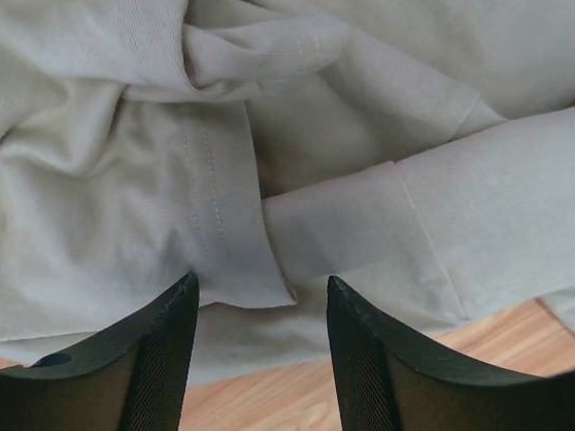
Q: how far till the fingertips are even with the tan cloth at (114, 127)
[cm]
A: 3.8cm.
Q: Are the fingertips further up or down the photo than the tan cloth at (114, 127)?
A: Down.
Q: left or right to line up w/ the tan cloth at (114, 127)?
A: Left.
